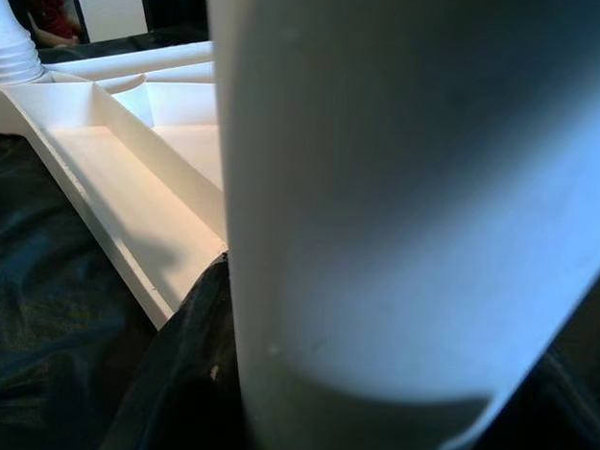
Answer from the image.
The z-distance from the camera to the spot at (397, 226) is 1.9 inches.
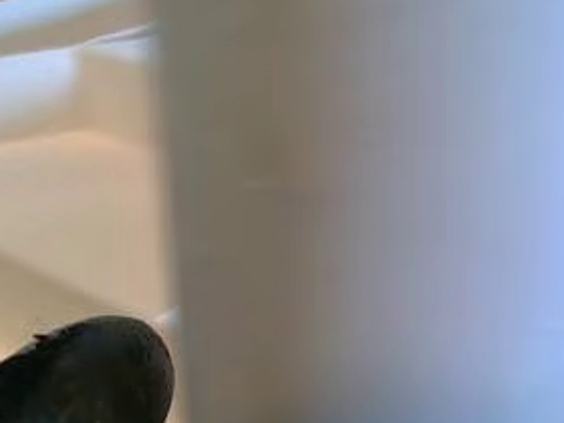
The z-distance from the camera to the spot at (497, 258) is 2.4 inches.
